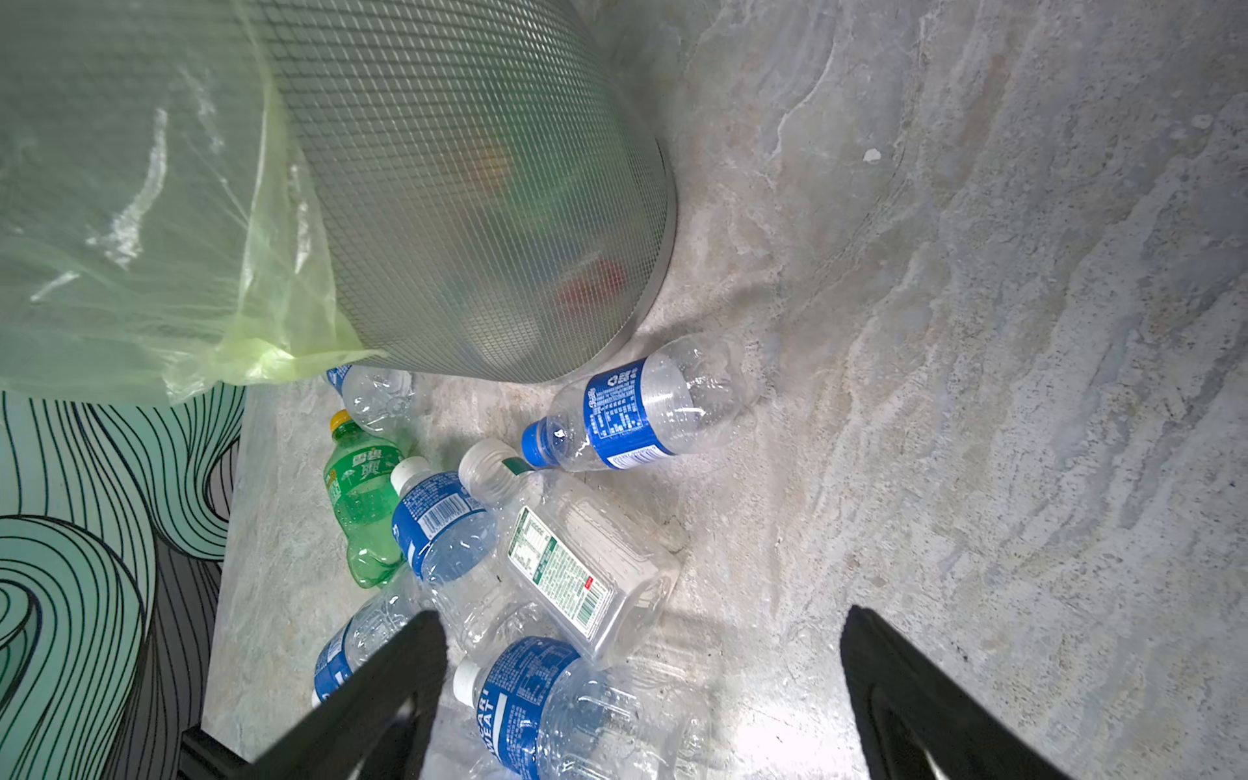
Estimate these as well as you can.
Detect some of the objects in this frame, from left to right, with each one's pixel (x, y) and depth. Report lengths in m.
- green plastic bottle: [363, 499], 0.352 m
- clear plastic bottle: [381, 617], 0.310 m
- clear plastic bottle: [384, 402], 0.370 m
- clear plastic bottle: [446, 536], 0.294 m
- mesh trash can: [493, 206], 0.179 m
- clear plastic bottle: [543, 710], 0.234 m
- clear plastic bottle: [604, 581], 0.226 m
- clear plastic bottle: [693, 394], 0.226 m

